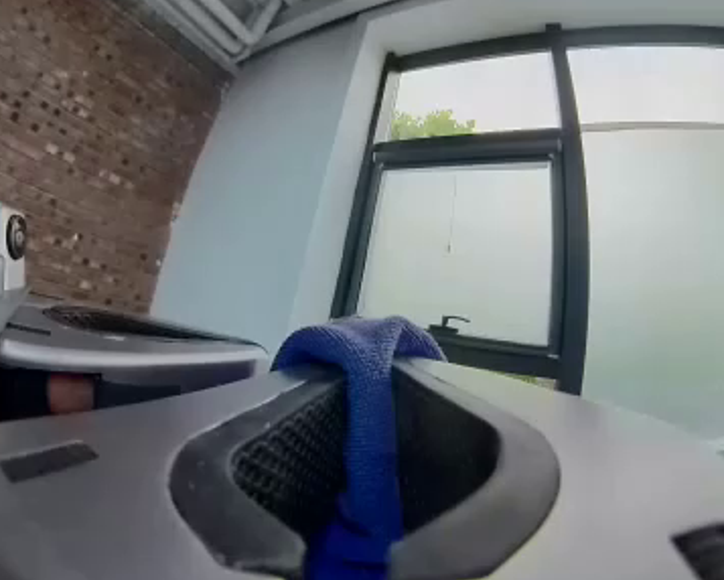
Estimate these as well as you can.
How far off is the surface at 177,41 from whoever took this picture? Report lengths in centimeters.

142.9 centimeters

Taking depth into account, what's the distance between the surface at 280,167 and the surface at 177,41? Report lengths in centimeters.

133.1 centimeters

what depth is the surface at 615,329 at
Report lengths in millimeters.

897 millimeters

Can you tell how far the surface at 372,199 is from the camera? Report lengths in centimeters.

141.4 centimeters

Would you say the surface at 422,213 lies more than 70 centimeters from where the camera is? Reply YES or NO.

YES

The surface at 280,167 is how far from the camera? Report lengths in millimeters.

1374 millimeters

